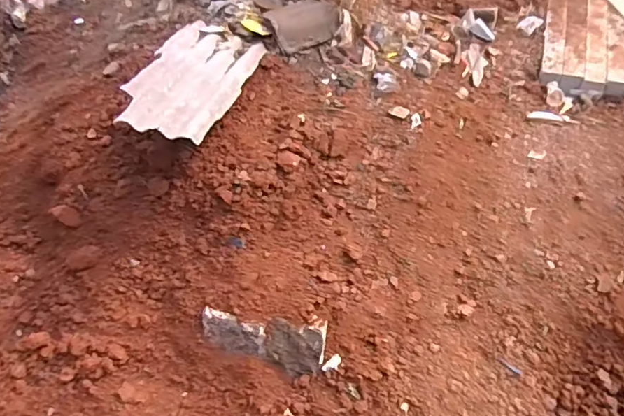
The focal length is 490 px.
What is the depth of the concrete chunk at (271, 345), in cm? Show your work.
Edges: (202, 333), (324, 353)
Real span ≈ 37.2 cm
Apparent span = √((324 - 202)² + (353 - 333)²) = 124 px
Distance = focal length · real span / apparent span = 490 · 37.2 / 124 = 147.0 cm
